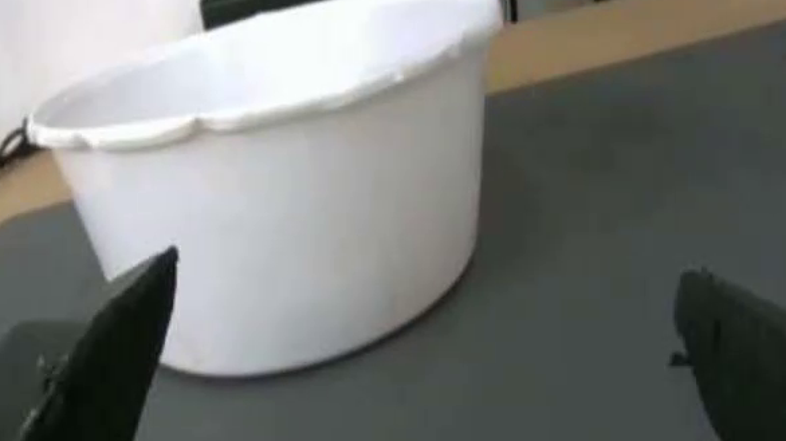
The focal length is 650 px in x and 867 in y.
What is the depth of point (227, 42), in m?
0.41
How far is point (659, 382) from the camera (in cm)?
23.0
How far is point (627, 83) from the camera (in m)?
0.50
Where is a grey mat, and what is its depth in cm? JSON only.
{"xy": [671, 209], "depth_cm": 32.8}
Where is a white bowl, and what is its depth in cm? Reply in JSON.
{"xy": [294, 196], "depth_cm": 23.6}
